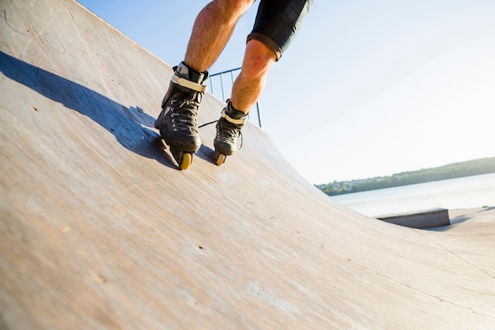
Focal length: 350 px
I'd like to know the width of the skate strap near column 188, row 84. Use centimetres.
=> 2.5 centimetres
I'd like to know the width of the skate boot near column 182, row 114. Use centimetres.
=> 11.8 centimetres
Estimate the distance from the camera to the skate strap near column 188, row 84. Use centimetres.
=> 115.0 centimetres
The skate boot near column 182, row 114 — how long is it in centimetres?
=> 33.9 centimetres
